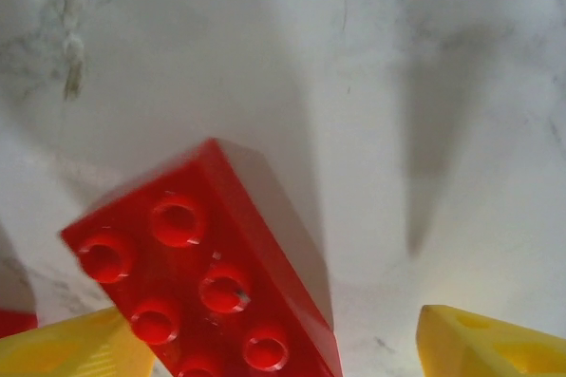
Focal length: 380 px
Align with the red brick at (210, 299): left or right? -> Hmm, left.
